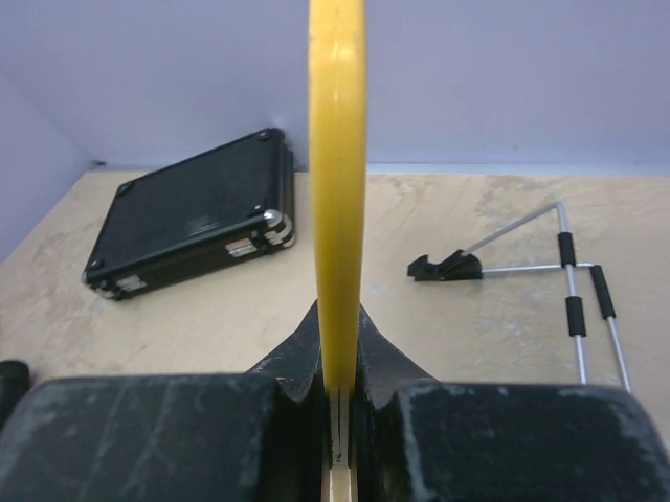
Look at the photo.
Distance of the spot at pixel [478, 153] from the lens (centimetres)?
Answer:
About 51.8cm.
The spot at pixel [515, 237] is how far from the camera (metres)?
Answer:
Roughly 0.434m from the viewpoint.
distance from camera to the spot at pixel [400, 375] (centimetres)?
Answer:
That's 8.1cm.
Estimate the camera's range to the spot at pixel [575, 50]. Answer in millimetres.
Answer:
Close to 386mm.
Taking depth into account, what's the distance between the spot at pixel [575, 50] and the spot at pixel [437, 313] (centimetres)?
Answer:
Roughly 28.3cm in a straight line.
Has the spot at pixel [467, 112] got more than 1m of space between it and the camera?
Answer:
No
